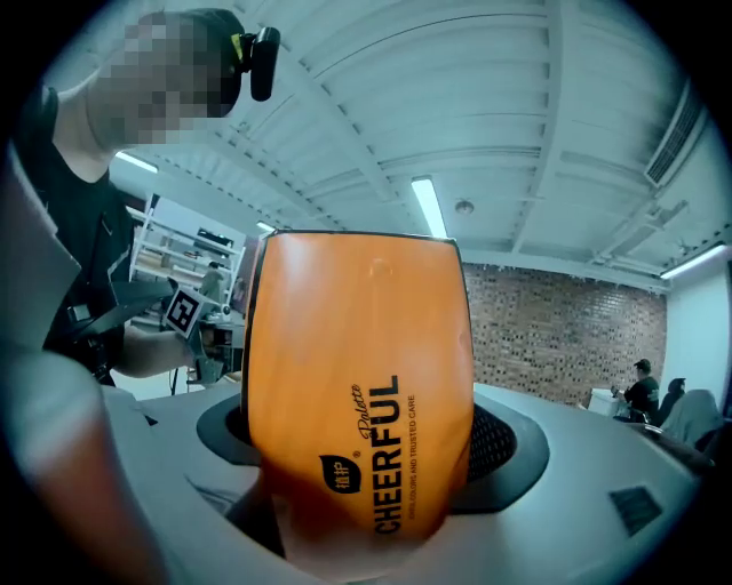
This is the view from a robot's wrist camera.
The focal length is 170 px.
whats closer to the camera point (478, 274) or point (482, 197)

Point (482, 197)

whats closer to the camera point (382, 183) or point (363, 203)

Point (382, 183)

whats closer to the camera point (435, 154) or point (503, 285)

Point (435, 154)

